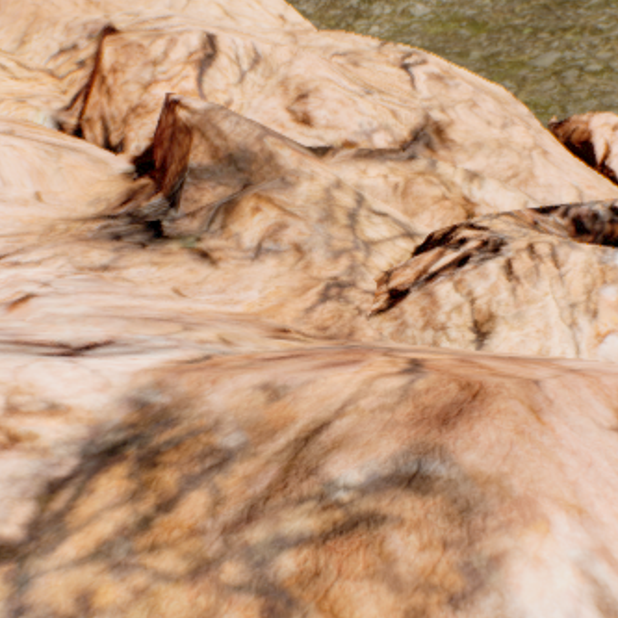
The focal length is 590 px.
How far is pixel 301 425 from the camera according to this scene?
3.04m

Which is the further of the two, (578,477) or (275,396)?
(275,396)

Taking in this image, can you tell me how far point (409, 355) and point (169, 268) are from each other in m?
5.67

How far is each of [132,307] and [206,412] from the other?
12.7ft

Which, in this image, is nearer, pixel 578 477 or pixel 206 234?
pixel 578 477

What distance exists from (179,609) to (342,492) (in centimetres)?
79

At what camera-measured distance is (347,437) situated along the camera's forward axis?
2.86 metres

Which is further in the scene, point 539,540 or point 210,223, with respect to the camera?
point 210,223

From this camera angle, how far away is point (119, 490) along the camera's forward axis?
3.09 meters

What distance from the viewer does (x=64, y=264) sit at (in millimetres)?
8996

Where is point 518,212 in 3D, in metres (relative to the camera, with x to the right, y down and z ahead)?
(3.34, -1.52, 9.23)

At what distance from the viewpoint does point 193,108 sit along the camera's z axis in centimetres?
1231

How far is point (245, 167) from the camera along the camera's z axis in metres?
11.4

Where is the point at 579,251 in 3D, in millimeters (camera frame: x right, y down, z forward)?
(3179, -667, 6748)

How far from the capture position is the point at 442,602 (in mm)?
2077

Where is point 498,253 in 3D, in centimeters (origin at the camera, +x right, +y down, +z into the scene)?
(232, -67, 711)

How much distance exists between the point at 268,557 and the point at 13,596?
48.5 inches

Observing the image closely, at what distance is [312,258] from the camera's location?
8.75 m

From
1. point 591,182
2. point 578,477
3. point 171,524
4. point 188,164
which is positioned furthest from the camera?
point 591,182

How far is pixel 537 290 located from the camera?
6580mm

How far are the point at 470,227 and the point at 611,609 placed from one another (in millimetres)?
7039

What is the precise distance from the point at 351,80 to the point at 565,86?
9.12 meters

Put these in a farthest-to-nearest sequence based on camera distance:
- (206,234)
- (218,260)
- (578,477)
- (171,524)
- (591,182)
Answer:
(591,182) → (206,234) → (218,260) → (171,524) → (578,477)
